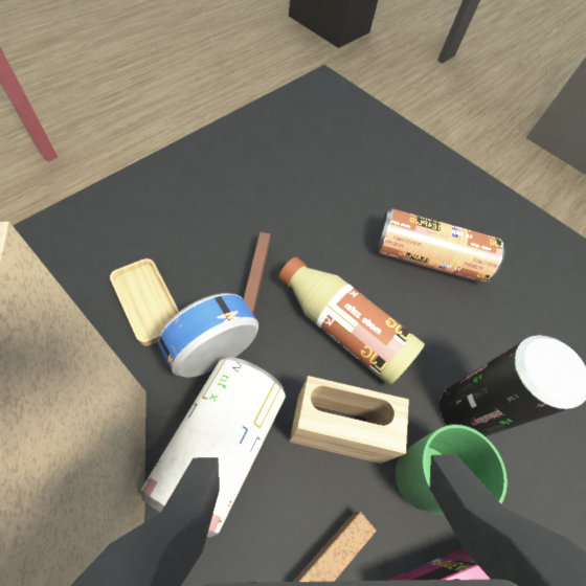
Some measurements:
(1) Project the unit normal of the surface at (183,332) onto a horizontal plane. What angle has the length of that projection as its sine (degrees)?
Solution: 31 degrees.
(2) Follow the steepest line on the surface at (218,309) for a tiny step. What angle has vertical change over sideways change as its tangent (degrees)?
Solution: 15 degrees.
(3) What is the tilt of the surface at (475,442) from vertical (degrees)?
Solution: 2 degrees.
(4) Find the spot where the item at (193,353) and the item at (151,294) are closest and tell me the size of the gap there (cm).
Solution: 2 centimeters.
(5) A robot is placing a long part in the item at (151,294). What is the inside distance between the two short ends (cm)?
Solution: 9 centimeters.
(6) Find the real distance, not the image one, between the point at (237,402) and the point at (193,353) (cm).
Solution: 5 centimeters.
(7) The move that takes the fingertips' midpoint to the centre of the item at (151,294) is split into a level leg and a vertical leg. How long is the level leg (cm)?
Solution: 23 centimeters.
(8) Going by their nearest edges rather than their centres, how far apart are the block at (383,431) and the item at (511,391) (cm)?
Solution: 6 centimeters.
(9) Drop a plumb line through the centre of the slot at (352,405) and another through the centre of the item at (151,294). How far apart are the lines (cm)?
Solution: 23 centimeters.
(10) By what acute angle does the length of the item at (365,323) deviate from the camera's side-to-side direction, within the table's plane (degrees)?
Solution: 42 degrees.
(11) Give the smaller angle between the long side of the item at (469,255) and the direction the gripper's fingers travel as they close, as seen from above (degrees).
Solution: 16 degrees.
